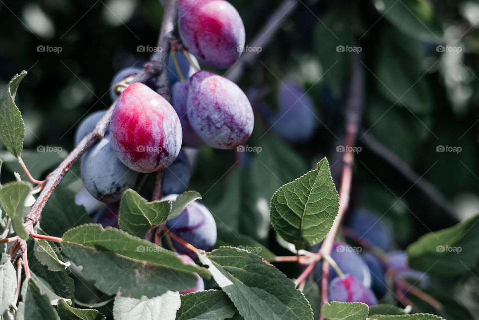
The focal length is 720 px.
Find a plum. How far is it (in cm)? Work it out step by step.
Position in the image: (144, 130)
Opposite edges: (132, 84), (155, 171)
Size in pixels = sqrt((155 - 132)^2 + (171 - 84)^2) = 90 px
Physical size ≈ 4.3 cm
Distance = focal length * physical size / size in pixels = 720 * 4.3 / 90 = 34.4 cm
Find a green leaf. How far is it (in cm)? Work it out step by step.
Position in the image: (125, 247)
Opposite edges: (66, 232), (209, 273)
Size in pixels = sqrt((209 - 66)^2 + (273 - 232)^2) = 149 px
Physical size ≈ 6.6 cm
Distance = focal length * physical size / size in pixels = 720 * 6.6 / 149 = 31.9 cm
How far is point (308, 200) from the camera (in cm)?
36.3
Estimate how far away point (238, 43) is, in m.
0.385
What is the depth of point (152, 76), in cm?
36.8
